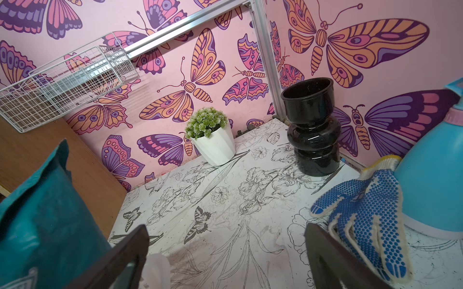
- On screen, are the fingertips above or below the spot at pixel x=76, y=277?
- above
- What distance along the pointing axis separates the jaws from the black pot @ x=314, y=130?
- approximately 24 centimetres
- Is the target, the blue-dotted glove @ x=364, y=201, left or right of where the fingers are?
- right
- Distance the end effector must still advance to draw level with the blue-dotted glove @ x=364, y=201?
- approximately 12 centimetres
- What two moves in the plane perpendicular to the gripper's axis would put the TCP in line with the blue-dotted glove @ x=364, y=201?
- right: 20 centimetres, down: 9 centimetres
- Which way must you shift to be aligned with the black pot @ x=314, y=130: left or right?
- right
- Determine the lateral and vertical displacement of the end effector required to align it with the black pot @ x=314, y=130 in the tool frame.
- right: 17 centimetres, down: 4 centimetres
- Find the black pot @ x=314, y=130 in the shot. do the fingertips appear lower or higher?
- lower
